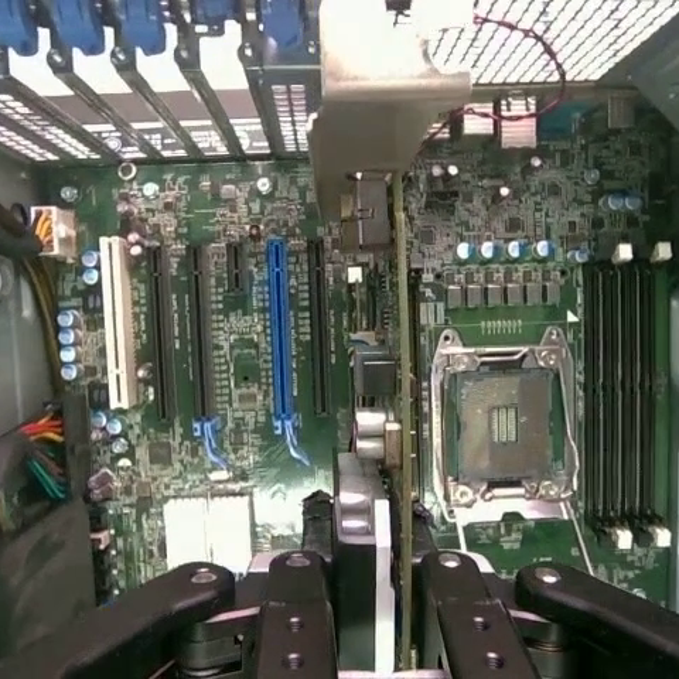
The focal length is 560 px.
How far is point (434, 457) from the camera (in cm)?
29.4
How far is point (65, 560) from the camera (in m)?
0.25
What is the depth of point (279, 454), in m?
0.29
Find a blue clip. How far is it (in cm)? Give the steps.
Location: (78, 24)
Edge pixels: (51, 27), (102, 27)
Size in pixels = 102 - 51 = 51 px
Actual size ≈ 1.4 cm
Distance = focal length * actual size / size in pixels = 560 * 1.4 / 51 = 15.4 cm
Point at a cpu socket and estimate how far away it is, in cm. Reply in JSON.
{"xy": [500, 418], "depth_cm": 29.4}
